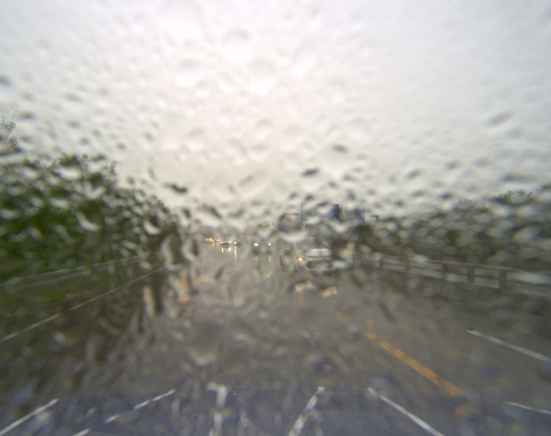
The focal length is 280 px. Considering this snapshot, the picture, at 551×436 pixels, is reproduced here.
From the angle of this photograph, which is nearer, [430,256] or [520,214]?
[430,256]

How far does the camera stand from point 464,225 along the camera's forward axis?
169ft

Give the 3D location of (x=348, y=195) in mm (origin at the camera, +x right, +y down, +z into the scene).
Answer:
(16221, -5029, 72386)

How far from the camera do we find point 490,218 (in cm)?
4873

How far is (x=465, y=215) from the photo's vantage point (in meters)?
53.3

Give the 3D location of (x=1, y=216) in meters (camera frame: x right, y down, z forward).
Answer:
(-10.41, -0.13, 9.13)

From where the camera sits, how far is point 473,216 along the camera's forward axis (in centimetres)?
5239

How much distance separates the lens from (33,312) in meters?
5.88

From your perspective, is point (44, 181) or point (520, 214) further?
point (520, 214)

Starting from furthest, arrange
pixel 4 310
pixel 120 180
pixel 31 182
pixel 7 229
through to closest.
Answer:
pixel 120 180 → pixel 31 182 → pixel 7 229 → pixel 4 310

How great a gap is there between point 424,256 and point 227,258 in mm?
13957

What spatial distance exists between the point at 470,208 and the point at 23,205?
2318 inches

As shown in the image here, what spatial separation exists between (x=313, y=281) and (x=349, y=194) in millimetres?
62706

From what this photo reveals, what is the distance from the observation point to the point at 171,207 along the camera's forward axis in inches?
1529

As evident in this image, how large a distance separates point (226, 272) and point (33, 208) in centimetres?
930

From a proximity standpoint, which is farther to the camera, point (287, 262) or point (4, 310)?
point (287, 262)

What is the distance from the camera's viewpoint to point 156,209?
2998 cm

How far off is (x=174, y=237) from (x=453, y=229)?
46.5 m

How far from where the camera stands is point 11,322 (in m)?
5.18

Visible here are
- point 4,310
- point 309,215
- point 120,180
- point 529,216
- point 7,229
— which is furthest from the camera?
point 309,215

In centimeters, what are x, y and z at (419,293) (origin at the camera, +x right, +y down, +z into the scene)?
(388, 214, 860)

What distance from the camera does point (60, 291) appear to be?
736 cm

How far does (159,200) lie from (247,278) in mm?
26888
